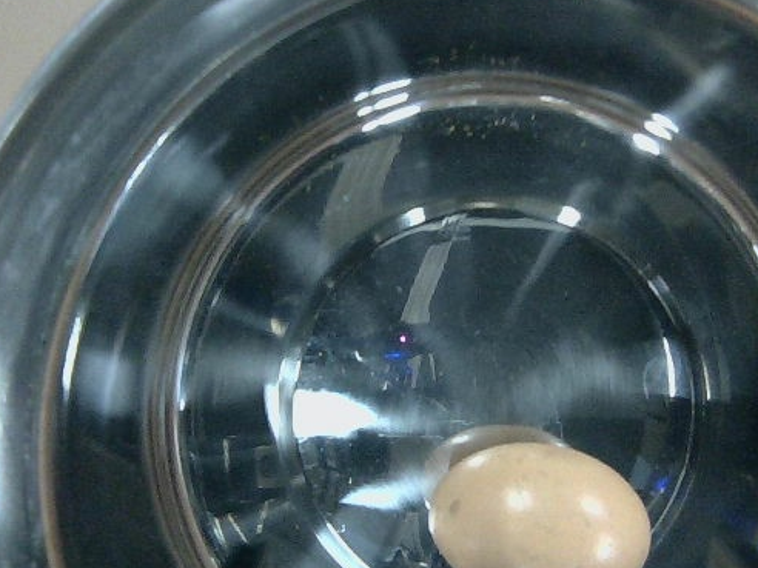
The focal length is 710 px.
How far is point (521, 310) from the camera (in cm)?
23.1
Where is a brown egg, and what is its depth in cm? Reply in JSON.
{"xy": [539, 524], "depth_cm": 18.3}
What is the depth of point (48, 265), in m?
0.135
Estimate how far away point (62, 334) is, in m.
0.144
